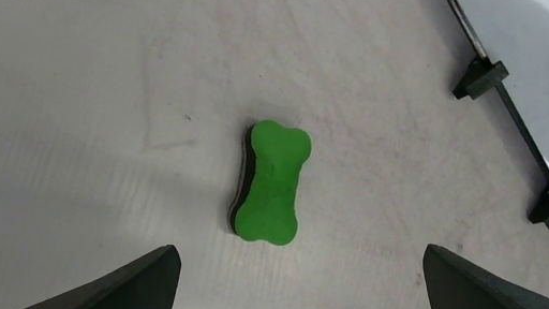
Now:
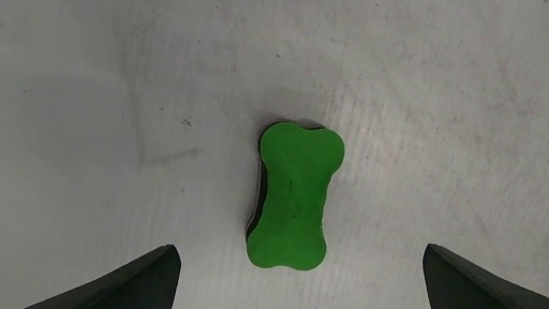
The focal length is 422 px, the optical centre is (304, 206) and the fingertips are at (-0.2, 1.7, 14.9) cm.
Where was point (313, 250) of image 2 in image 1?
[288, 226]
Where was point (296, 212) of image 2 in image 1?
[276, 192]
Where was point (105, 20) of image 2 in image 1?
[133, 30]
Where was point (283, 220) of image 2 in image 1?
[266, 198]
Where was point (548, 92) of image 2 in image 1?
[436, 126]
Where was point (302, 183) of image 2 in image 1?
[281, 169]
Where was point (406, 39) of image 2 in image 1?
[347, 77]
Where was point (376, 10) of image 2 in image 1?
[327, 54]
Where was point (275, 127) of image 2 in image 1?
[263, 121]
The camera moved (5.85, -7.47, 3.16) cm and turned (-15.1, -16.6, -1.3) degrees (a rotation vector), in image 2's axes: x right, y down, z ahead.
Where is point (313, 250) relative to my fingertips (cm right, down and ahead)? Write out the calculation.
Match in image 1: (288, 226)
Lens distortion: small
Without the rotation = (288, 226) rotated by (15.1, 16.6, 1.3) degrees = (415, 112)
Disparity in y = 112 − 250 = -138 px
Pixels from centre = 112 − 206 = -94 px
Depth = (focal length × move down − pixels from centre × move ahead) / disparity = (422 × (-7.47) − (-94) × 3.16) / (-138) = (-3152.34 − (-297.04)) / (-138) = -2855.3 / (-138) = 20.7 cm
Right of the camera = (x − centre x) × depth / focal length = (313 − 304) × 20.7 / 422 = 0.4 cm
Down from the camera = (y − centre y) × depth / focal length = (250 − 206) × 20.7 / 422 = 2.2 cm
Offset = (right, down, depth) − fingertips = (0.4, 2.2, 20.7) − (-0.2, 1.7, 14.9) = (0.6, 0.5, 5.8) cm
Would the fingertips close on that exact spot? no
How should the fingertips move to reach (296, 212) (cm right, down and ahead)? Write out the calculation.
Match in image 1: (276, 192)
Lens distortion: small
Without the rotation = (276, 192) rotated by (15.1, 16.6, 1.3) degrees = (404, 75)
Disparity in y = 75 − 212 = -137 px
Pixels from centre = 75 − 206 = -131 px
Depth = (focal length × move down − pixels from centre × move ahead) / disparity = (422 × (-7.47) − (-131) × 3.16) / (-137) = (-3152.34 − (-413.96)) / (-137) = -2738.38 / (-137) = 20.0 cm
Right of the camera = (x − centre x) × depth / focal length = (296 − 304) × 20.0 / 422 = -0.4 cm
Down from the camera = (y − centre y) × depth / focal length = (212 − 206) × 20.0 / 422 = 0.3 cm
Offset = (right, down, depth) − fingertips = (-0.4, 0.3, 20.0) − (-0.2, 1.7, 14.9) = (-0.2, -1.4, 5.1) cm
Would the fingertips close on that exact spot? no
